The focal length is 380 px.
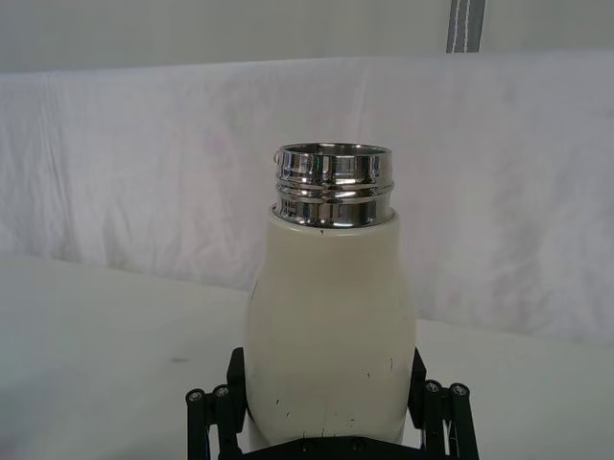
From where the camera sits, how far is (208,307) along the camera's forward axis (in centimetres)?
48.6

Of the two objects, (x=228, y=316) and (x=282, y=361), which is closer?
(x=282, y=361)

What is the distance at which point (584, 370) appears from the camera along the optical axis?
36.2cm

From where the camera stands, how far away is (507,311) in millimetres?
491

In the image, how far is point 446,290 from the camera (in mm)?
508

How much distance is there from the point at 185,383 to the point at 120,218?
1.347 feet

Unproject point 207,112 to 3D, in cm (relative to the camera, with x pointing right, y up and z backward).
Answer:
(-14.9, 17.9, -54.4)

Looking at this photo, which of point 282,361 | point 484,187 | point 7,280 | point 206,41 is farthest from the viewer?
point 206,41

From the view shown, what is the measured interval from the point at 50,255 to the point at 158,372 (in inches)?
20.92

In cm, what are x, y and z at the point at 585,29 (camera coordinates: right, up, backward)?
(41.3, 31.2, -56.5)

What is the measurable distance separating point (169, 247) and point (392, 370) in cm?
57.0

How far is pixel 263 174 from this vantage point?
54.2 cm

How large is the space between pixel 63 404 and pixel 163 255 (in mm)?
345

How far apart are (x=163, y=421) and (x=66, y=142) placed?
1.802 feet

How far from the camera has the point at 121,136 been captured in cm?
60.4

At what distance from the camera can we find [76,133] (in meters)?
0.631

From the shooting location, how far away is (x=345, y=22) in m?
0.685

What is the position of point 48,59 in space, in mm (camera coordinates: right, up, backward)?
(-633, 425, -901)

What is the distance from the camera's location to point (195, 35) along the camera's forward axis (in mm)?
784

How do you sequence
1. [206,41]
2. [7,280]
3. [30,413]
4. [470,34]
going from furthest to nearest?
[206,41] → [470,34] → [7,280] → [30,413]

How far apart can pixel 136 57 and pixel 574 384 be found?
0.963 meters

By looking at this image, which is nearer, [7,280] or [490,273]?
[490,273]

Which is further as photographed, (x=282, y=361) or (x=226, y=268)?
(x=226, y=268)
